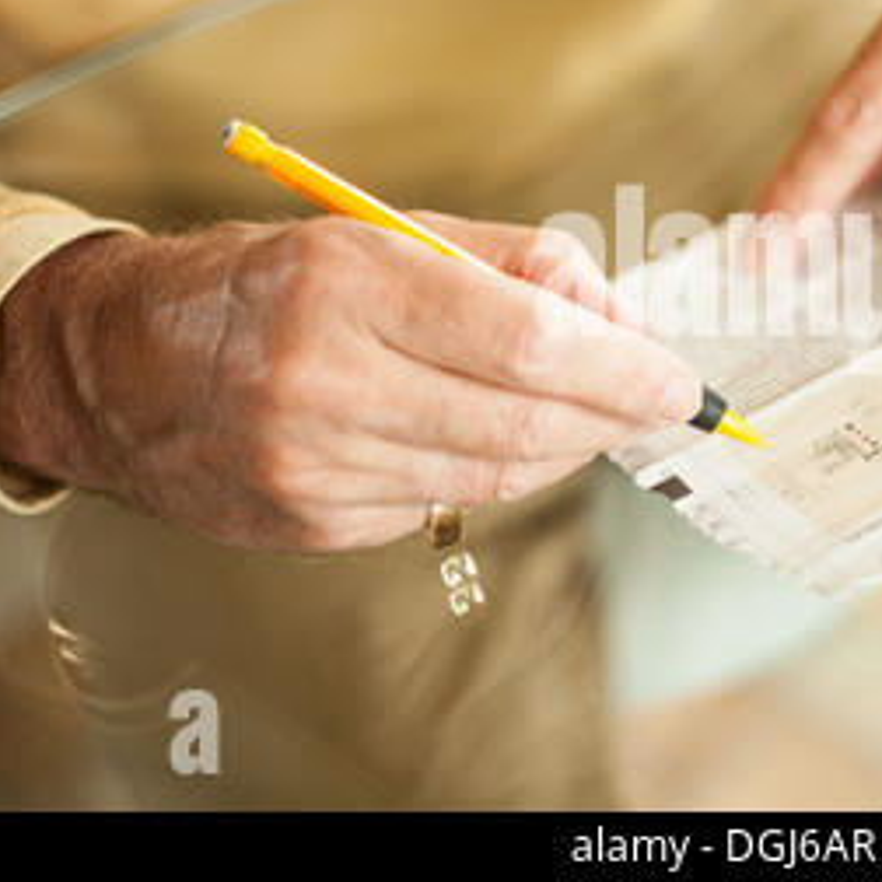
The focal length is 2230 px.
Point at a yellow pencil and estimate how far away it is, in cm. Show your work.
Position in the image: (390, 218)
Opposite edges: (229, 127), (761, 442)
Size in pixels = √((761 − 229)² + (442 − 127)²) = 618 px
True size ≈ 13.4 cm
Depth = focal length × true size / size in pixels = 2230 × 13.4 / 618 = 48.4 cm
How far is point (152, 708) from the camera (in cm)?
46.9
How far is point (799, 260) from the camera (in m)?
0.563
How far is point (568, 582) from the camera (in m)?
0.486
